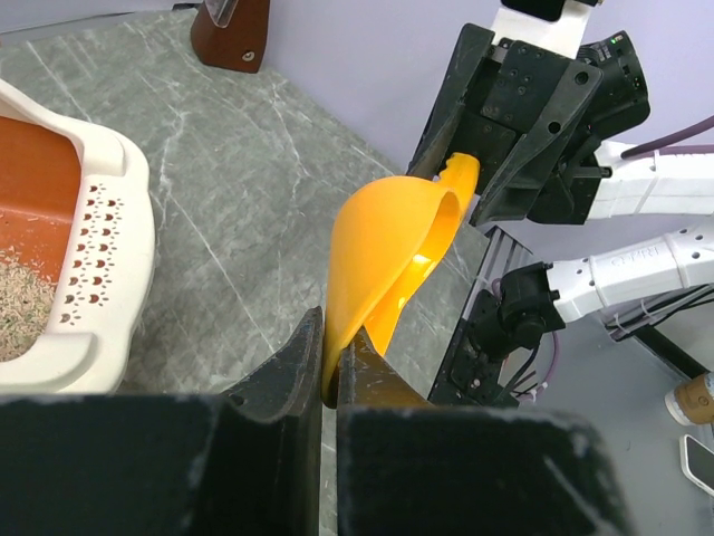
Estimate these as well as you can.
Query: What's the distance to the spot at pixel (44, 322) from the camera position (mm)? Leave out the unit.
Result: 385
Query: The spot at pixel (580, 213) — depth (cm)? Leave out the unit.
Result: 40.2
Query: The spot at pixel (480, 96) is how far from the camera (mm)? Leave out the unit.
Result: 288
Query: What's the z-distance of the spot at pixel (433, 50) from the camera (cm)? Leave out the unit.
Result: 71.2
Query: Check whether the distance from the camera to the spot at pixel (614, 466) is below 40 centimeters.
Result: Nope
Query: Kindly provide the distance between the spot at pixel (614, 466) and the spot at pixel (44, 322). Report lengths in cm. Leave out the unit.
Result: 74.2
